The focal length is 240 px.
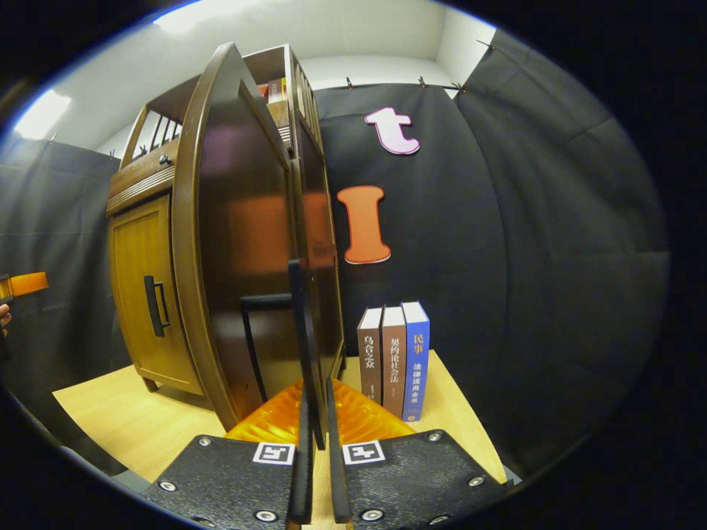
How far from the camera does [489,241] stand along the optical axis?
846 millimetres

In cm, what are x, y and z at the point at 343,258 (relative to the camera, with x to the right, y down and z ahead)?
(-3.6, -3.0, 88.0)

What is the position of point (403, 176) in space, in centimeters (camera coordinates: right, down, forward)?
(20.9, -39.4, 86.4)

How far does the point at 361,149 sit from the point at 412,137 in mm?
240

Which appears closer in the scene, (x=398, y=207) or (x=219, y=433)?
(x=219, y=433)

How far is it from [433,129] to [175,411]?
1.50 metres

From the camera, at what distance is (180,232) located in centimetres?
9.0

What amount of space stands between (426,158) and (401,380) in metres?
0.90

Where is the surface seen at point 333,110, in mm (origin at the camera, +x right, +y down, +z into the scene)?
(-49, -816, 873)

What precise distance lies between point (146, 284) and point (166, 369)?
27.8cm

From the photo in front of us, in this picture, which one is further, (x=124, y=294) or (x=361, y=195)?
(x=361, y=195)

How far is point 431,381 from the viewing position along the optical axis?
585mm

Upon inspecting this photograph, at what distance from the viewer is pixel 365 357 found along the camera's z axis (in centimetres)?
40.9

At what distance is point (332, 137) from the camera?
34.25 inches

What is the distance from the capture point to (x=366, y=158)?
2.848ft

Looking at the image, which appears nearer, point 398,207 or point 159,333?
point 159,333

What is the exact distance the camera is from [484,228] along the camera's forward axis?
2.773 feet

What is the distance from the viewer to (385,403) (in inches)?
16.22

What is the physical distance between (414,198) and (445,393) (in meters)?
0.76

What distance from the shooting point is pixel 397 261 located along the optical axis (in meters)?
0.87

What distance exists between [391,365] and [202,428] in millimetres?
491
